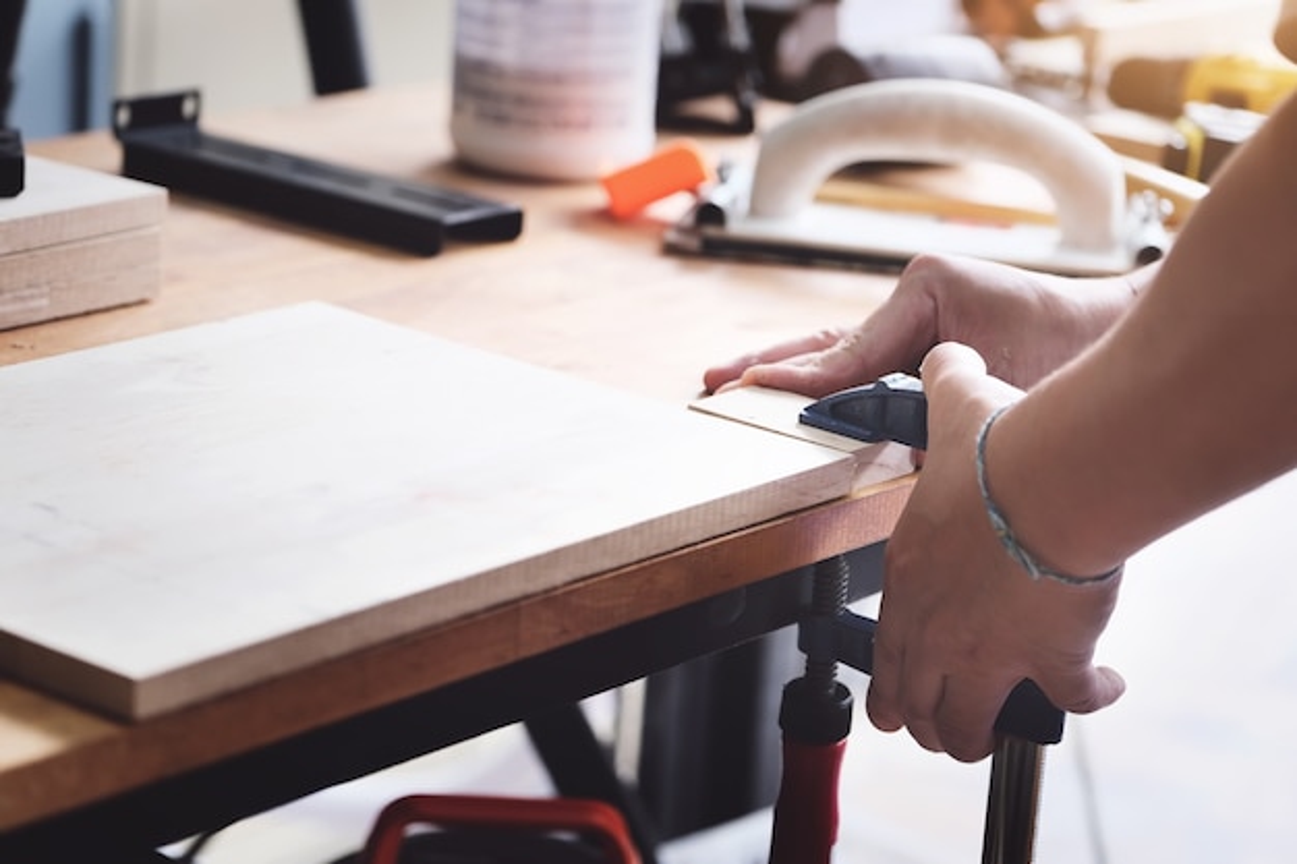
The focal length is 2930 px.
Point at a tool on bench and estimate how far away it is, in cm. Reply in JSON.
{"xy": [947, 224], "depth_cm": 141.9}
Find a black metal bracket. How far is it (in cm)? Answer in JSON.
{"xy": [299, 183], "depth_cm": 137.5}
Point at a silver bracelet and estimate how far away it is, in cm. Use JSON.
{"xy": [1007, 531], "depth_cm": 102.9}
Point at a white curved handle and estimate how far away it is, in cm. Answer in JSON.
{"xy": [943, 141], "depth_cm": 136.1}
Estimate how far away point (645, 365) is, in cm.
118.9
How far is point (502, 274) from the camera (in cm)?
131.0
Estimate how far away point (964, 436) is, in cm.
105.0
